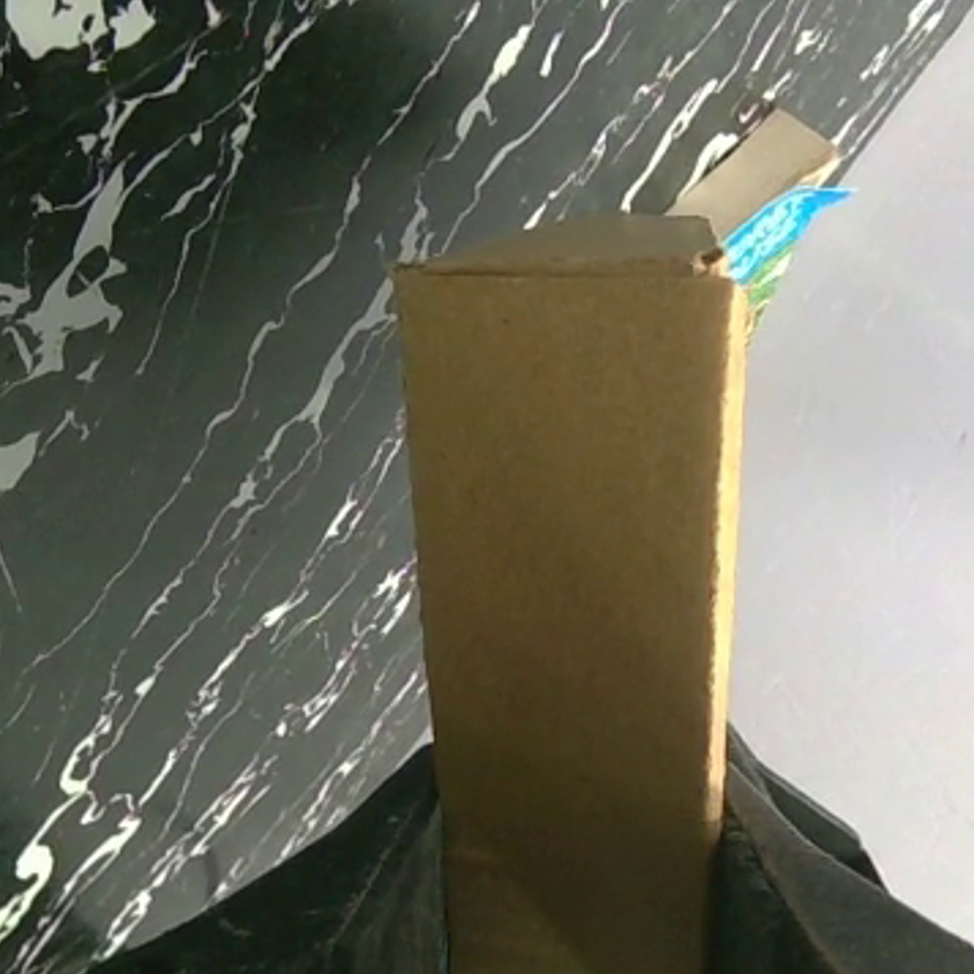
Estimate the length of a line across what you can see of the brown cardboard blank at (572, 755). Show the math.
True size ≈ 3.0 cm
Edge pixels: (438, 766), (721, 744)
Size in pixels = √((721 − 438)² + (766 − 744)²) = 284 px
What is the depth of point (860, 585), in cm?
69.1
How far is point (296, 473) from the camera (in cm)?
29.5
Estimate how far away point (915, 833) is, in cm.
69.6
